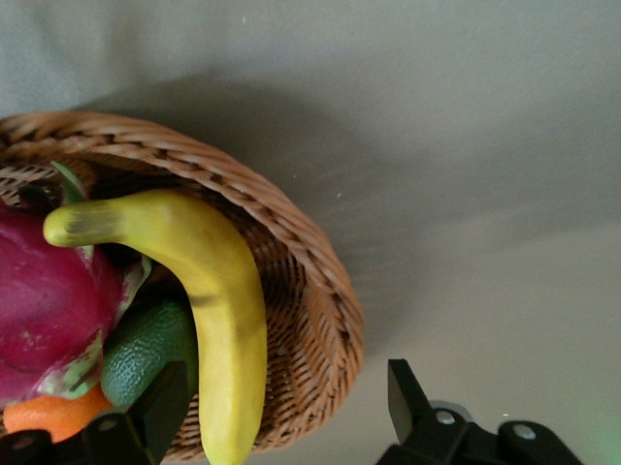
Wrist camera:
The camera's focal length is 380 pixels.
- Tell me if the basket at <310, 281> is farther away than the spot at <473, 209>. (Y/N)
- N.
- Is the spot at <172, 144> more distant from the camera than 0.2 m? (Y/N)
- N.
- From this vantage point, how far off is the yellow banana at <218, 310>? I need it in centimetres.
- About 20 cm.
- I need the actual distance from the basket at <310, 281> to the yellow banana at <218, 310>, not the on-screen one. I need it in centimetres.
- About 6 cm.
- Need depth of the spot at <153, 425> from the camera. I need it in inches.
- About 5 in.
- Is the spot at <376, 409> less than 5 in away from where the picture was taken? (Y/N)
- N.
